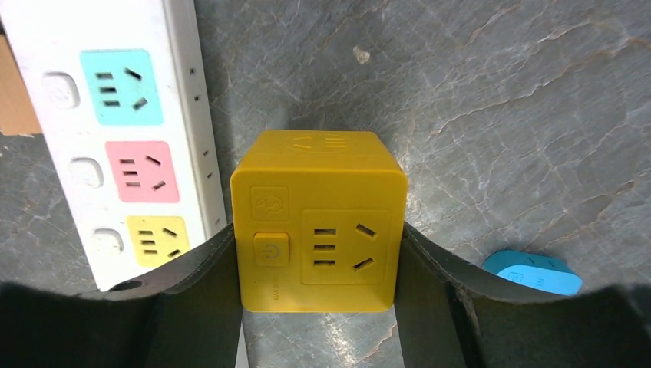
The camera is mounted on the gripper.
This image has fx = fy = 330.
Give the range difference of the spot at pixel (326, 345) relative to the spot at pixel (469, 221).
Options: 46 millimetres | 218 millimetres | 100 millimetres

46 millimetres

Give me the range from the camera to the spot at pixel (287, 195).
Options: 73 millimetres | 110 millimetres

110 millimetres

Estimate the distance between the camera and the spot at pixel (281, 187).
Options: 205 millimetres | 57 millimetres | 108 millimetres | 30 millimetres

108 millimetres

